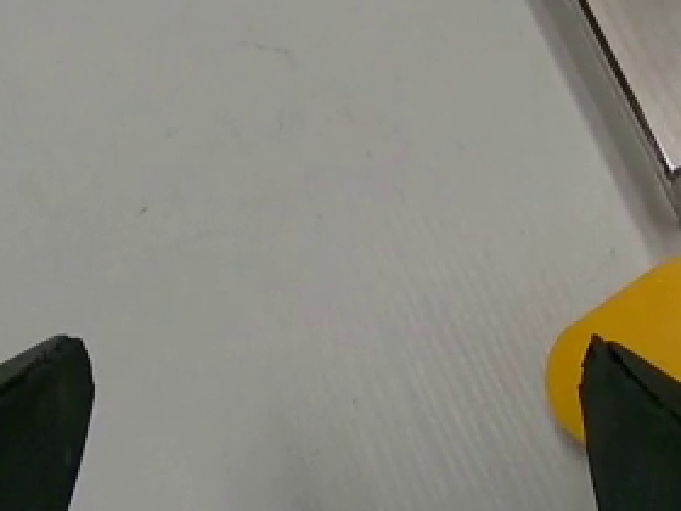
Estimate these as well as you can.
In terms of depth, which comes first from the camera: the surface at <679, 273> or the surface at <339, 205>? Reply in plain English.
The surface at <679, 273> is in front.
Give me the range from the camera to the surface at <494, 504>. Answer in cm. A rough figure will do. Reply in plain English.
Depth: 29 centimetres.
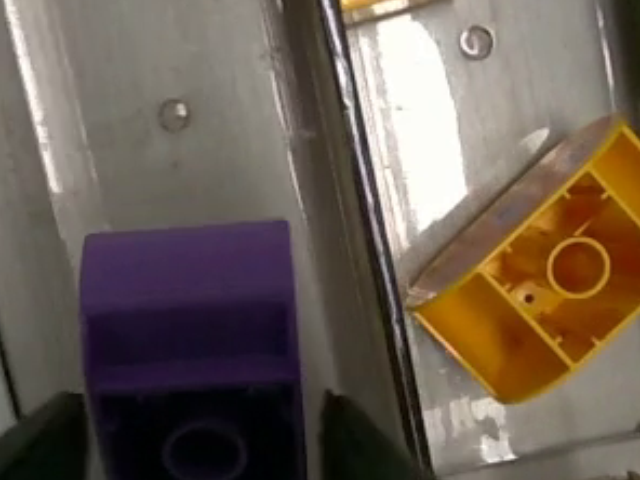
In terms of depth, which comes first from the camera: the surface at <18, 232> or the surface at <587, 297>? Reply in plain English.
The surface at <587, 297> is in front.
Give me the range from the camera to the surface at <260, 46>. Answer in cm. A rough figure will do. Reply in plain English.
Depth: 22 centimetres.
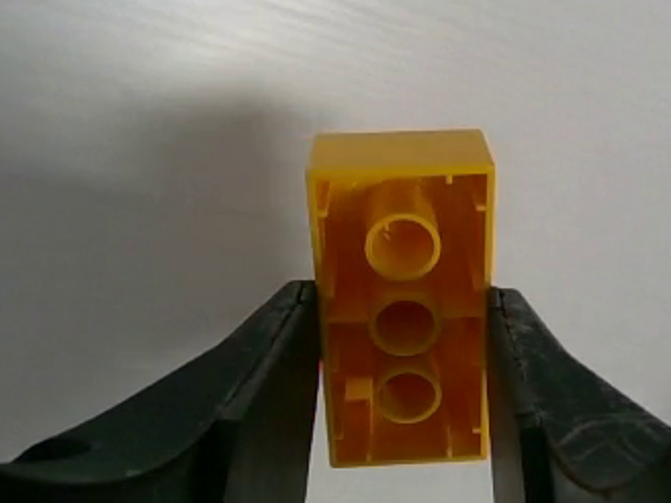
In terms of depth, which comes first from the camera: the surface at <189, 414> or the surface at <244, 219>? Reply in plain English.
The surface at <189, 414> is in front.
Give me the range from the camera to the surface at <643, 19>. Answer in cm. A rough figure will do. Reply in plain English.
Depth: 22 centimetres.
